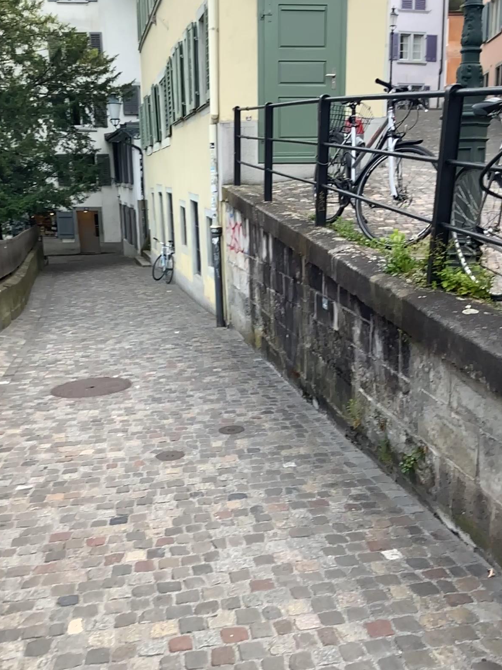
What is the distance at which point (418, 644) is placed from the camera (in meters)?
2.39

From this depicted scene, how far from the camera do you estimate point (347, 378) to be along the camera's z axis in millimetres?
4632

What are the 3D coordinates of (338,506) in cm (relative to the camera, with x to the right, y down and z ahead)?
(46, 90, 355)

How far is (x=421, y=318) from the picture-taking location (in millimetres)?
3268

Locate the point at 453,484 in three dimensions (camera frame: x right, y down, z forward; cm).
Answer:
(96, 71, 320)

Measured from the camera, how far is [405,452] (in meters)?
3.75

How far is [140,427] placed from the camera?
5000mm

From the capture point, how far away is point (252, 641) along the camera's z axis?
2463mm

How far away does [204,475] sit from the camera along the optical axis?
4055mm

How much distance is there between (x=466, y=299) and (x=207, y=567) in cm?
172

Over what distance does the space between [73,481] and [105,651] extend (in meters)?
1.71

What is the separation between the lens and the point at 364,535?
322 cm

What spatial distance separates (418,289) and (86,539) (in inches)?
82.0

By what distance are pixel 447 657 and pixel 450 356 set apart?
1.28m

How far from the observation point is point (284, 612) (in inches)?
104

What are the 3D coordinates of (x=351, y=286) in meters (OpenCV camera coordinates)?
(0.61, -0.29, 4.11)

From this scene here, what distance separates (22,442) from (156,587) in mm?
2310

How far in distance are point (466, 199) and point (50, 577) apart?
2.72 meters
